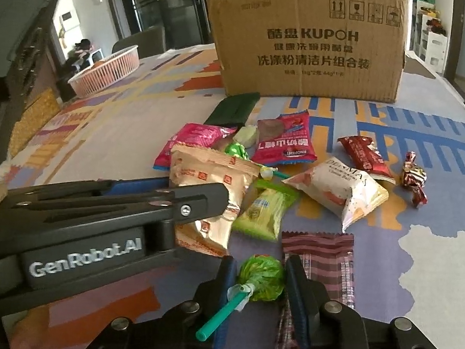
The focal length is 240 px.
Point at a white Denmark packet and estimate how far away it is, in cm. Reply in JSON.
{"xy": [338, 190], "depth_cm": 14.2}
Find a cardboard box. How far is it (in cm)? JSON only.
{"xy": [311, 45], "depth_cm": 22.5}
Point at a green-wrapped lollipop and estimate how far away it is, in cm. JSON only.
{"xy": [261, 278], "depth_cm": 11.1}
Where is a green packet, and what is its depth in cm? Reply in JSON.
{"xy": [265, 210], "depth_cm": 15.5}
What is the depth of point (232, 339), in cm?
11.4
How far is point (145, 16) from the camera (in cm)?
135.0
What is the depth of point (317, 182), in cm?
15.1
